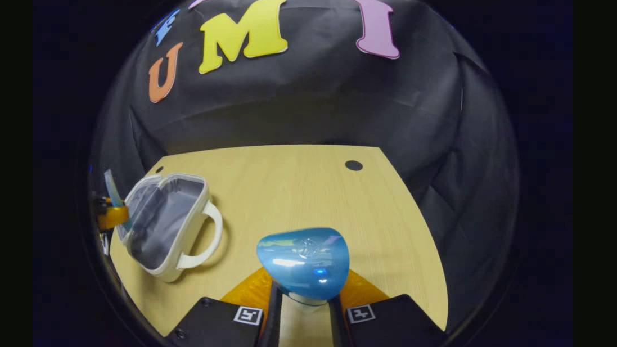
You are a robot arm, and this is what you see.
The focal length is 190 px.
The distance between the lens and the surface at (x=384, y=166) is 588 mm.
The surface at (x=365, y=83) lies at roughly 562 mm from the camera.
The depth at the surface at (x=354, y=253) is 316 mm.
The 3D distance between the surface at (x=354, y=253) and the surface at (x=328, y=225) comes to 89 mm.
The direct distance between the surface at (x=339, y=228) and the surface at (x=365, y=83) works out to 548 mm.
Looking through the camera, the surface at (x=328, y=225) is about 373 mm away.
